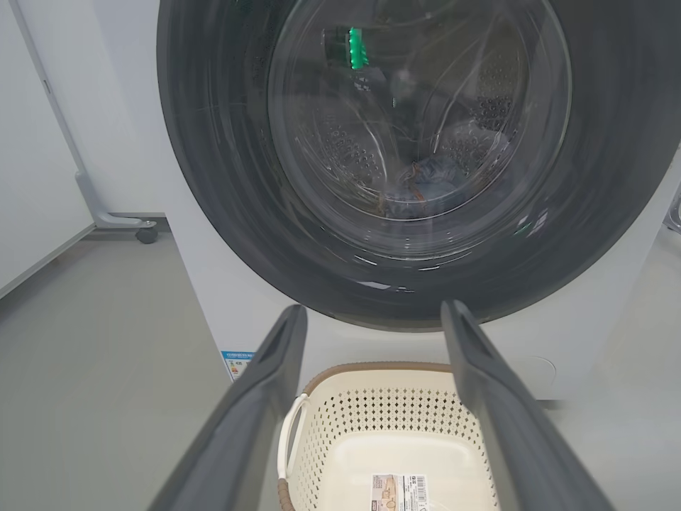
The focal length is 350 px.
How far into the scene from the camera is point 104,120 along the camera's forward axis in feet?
3.08

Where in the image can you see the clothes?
(426, 188)

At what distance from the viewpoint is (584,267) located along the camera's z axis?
363 mm

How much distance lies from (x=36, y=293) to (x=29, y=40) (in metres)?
0.61

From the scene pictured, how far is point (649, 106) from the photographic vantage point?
28.6cm

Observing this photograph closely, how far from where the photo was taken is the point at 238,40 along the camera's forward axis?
1.096 ft

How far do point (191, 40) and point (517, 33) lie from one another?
30.0 cm

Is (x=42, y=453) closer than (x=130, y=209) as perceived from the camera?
Yes

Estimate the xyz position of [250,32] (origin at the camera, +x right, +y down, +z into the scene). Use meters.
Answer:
(-0.083, -0.208, 0.334)

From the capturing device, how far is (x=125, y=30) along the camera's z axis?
0.33 metres

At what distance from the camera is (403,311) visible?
1.384 feet

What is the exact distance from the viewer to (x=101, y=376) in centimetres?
67.3

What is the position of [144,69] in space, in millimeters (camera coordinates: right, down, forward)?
(-190, -180, 350)

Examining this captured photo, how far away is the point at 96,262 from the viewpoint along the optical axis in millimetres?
1034

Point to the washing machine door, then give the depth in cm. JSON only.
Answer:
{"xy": [211, 177], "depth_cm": 38.1}

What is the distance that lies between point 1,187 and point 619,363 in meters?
1.38

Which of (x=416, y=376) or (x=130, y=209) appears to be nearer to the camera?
(x=416, y=376)

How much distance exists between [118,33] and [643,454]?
86.9cm
